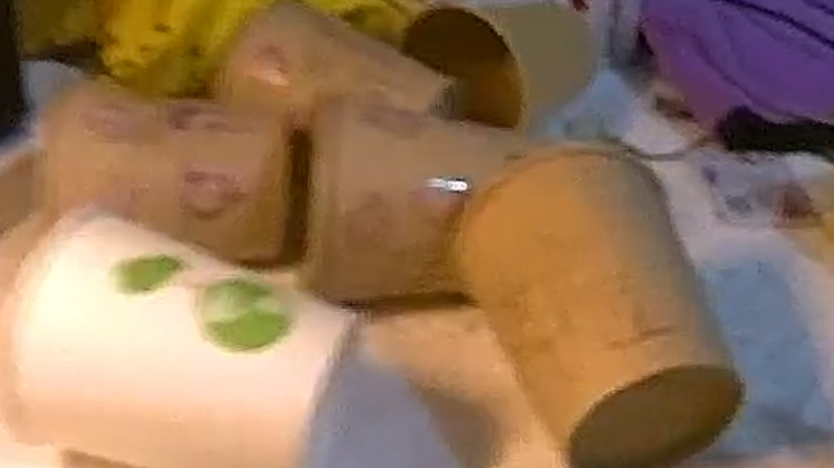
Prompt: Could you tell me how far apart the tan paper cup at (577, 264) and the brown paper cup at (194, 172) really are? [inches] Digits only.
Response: 5.2

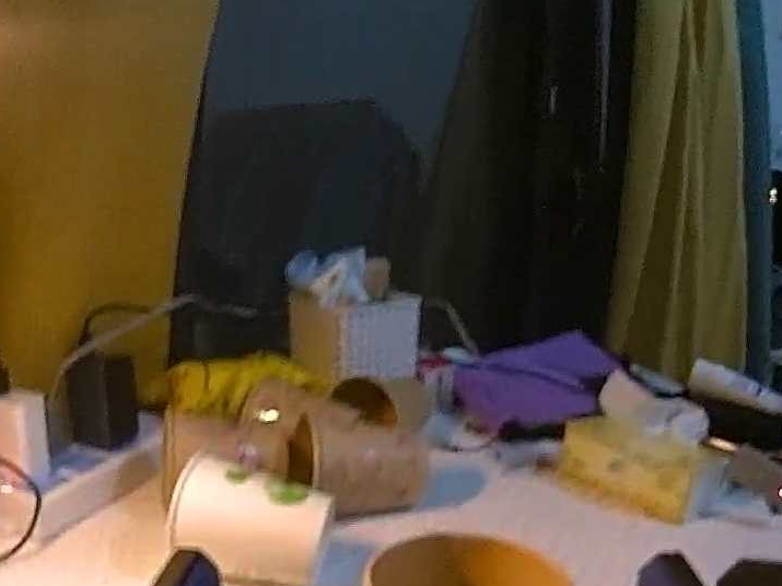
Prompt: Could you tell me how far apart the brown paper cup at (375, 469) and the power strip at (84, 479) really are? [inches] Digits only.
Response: 7.9

